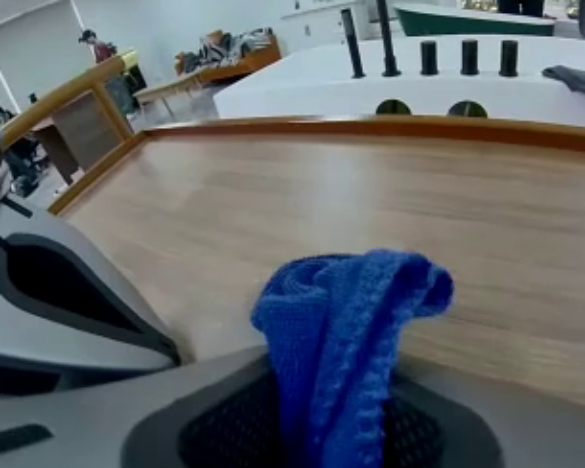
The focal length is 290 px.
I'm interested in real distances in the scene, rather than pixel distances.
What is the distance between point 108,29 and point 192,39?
1.83 m

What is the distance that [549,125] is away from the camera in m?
0.16

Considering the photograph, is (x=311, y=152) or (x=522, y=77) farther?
(x=522, y=77)

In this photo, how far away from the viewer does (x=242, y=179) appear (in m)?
0.26

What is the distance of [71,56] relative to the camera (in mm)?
3849

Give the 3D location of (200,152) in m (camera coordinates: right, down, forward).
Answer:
(-0.110, -0.095, 0.331)

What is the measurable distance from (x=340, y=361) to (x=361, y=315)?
0.01m

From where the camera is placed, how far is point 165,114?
3.61 m

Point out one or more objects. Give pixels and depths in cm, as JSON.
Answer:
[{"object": "bunched blue knitted cloth", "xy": [338, 309], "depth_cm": 8.5}]

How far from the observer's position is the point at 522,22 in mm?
1340

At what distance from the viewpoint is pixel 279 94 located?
90.0 cm

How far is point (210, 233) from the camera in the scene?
21.7cm

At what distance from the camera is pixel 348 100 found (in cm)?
79.2

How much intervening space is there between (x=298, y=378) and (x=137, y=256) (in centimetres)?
19.4

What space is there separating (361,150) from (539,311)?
0.17m

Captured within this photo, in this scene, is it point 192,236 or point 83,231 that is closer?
point 192,236

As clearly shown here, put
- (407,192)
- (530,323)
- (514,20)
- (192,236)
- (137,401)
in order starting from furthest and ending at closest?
(514,20), (192,236), (407,192), (530,323), (137,401)

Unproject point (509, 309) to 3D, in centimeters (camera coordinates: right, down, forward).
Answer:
(9.5, 3.6, 10.9)
